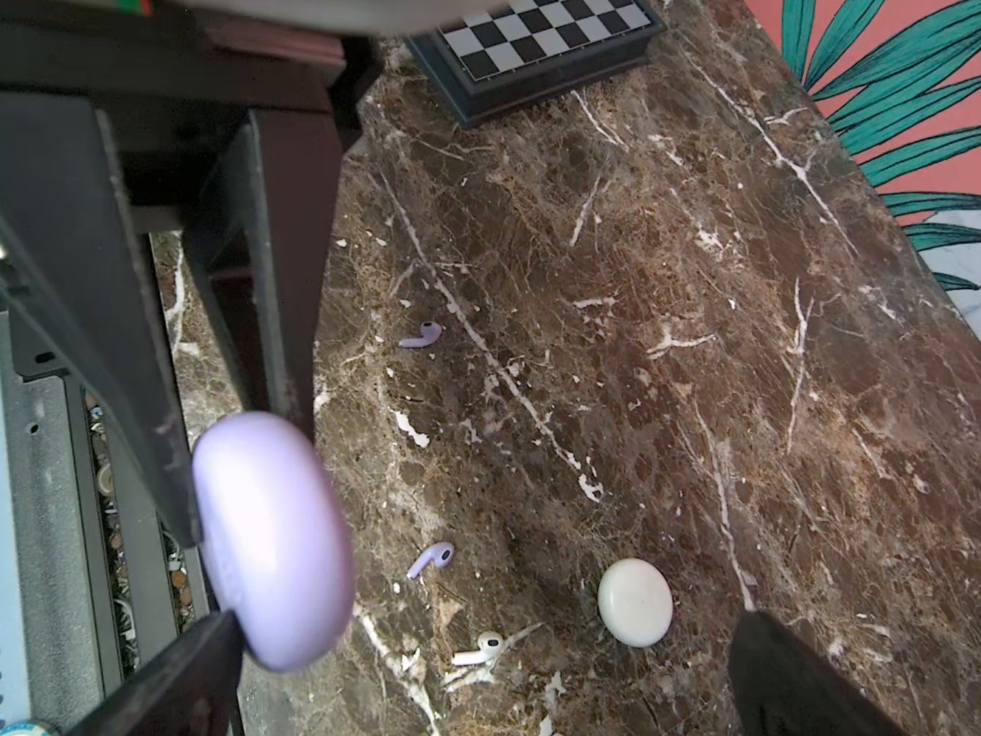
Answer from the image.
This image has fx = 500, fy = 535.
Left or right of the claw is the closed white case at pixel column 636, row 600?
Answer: Should be right.
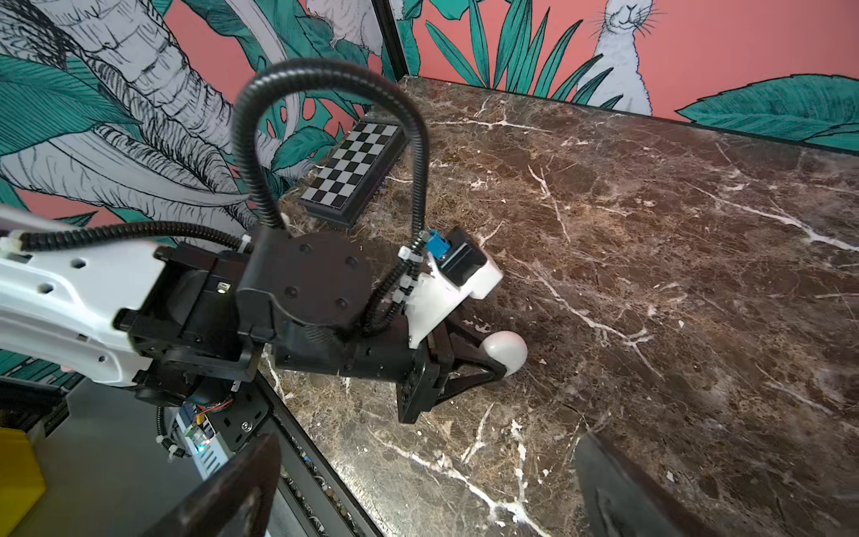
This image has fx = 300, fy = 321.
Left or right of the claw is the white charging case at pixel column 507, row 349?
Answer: Should be right.
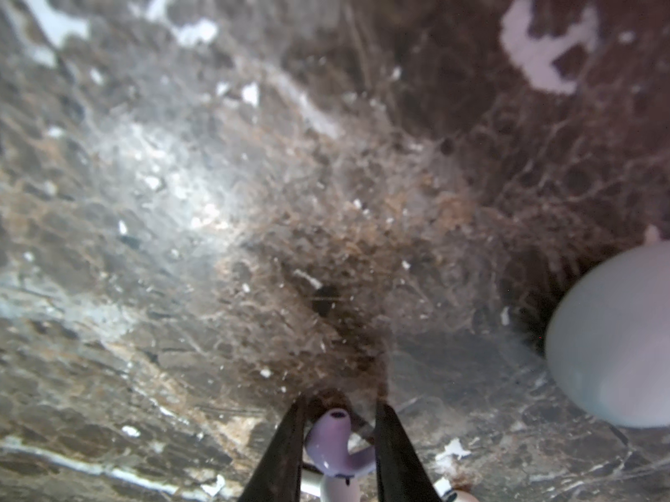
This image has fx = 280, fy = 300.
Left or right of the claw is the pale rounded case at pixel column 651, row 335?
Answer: Should be right.
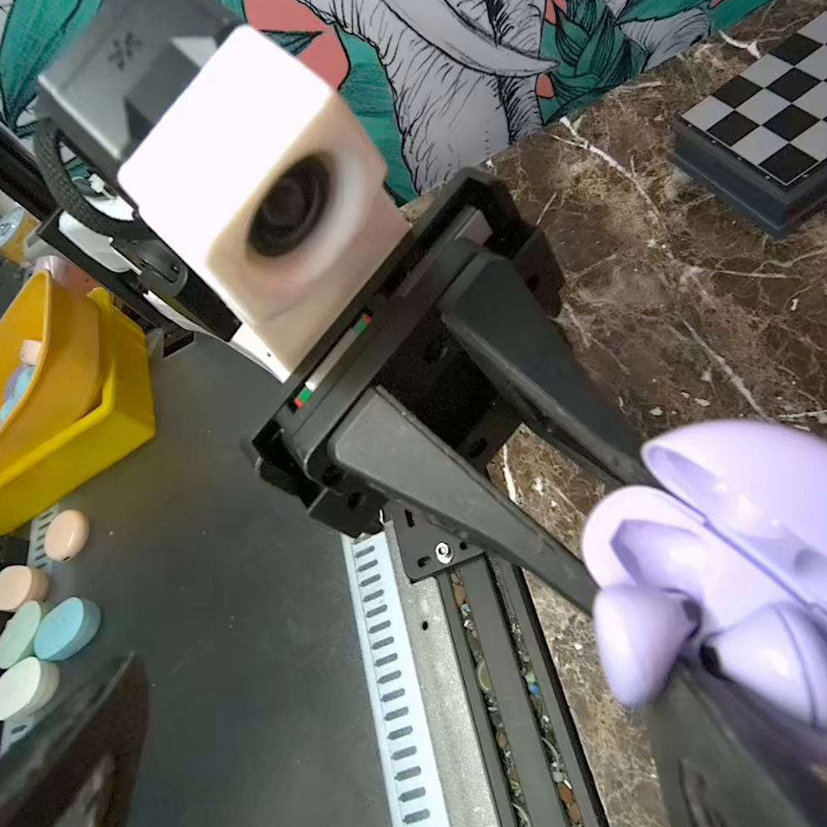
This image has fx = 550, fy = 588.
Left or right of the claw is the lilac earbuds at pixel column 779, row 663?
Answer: Should be right.
